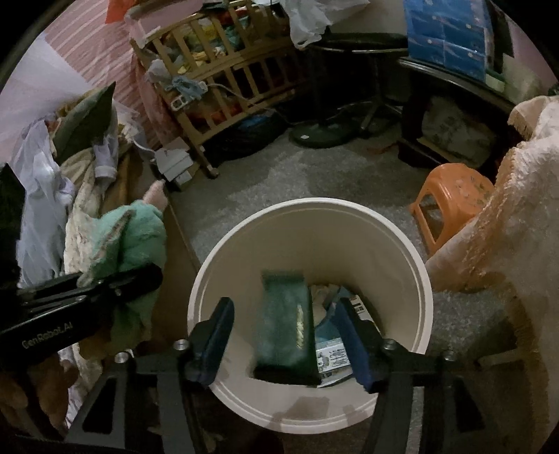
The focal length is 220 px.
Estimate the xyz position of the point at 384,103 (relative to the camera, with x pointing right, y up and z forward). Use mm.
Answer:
(525, 735, 820)

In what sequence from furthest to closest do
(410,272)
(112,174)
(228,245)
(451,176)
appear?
(451,176) > (112,174) > (228,245) > (410,272)

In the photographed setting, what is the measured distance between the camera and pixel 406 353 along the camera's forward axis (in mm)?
68

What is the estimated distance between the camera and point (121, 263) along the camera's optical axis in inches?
5.53

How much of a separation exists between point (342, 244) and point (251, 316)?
0.598 feet

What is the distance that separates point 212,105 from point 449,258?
1.027m

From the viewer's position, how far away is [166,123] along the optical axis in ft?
3.607

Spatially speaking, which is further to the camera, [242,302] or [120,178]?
[120,178]

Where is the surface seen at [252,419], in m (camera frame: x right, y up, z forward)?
(-0.025, -0.152, 0.145)

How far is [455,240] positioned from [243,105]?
3.302ft

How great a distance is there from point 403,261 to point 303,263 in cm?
17.1

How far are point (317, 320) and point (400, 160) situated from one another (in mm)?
763

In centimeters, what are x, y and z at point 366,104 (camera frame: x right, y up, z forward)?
(45.4, 75.7, 88.9)

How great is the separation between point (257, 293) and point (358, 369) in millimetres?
270

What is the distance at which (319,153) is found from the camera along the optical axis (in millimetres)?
896

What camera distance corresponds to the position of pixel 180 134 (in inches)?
45.95

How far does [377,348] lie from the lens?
2.93 inches

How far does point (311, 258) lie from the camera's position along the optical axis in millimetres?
345

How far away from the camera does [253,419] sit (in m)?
0.145

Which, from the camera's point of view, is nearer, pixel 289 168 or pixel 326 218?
pixel 326 218

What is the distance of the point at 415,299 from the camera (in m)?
0.185

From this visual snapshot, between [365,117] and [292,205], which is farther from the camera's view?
[365,117]

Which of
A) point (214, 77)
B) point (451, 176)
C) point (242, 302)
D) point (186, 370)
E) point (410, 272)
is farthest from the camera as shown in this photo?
point (214, 77)
